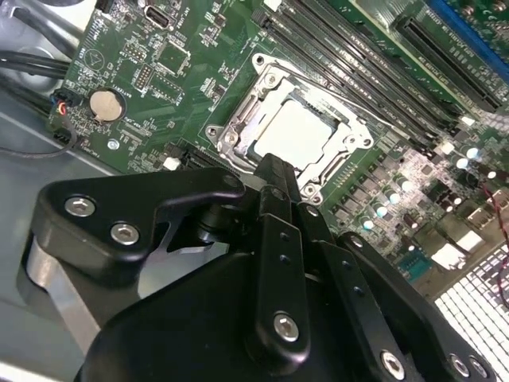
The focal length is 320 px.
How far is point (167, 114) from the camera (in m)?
0.214
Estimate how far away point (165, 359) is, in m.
0.054
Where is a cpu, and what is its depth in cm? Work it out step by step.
Pixel: (298, 130)
Opposite edges: (270, 122), (318, 158)
Apparent size = sqrt((318 - 270)^2 + (158 - 122)^2) = 60 px
Actual size ≈ 4.3 cm
Distance = focal length * actual size / apparent size = 320 * 4.3 / 60 = 22.9 cm
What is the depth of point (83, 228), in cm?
6.7
